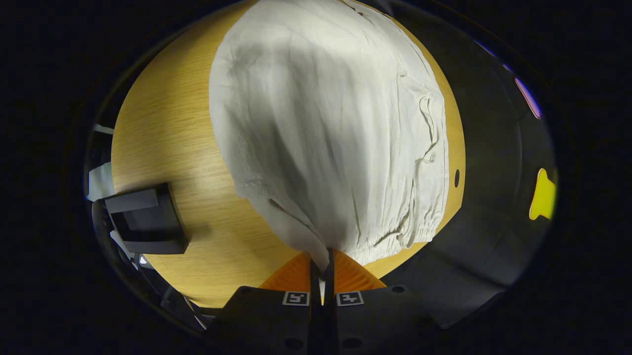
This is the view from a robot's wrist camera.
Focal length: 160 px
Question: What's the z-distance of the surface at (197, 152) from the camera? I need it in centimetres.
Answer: 8.2 centimetres

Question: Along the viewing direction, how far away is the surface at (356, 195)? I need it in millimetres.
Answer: 136 millimetres

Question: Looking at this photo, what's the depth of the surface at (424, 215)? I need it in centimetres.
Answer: 20.1 centimetres

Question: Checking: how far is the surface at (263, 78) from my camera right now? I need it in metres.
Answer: 0.087 metres

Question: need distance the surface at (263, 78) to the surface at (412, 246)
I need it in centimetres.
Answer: 32.8 centimetres

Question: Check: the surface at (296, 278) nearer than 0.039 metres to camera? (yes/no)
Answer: No

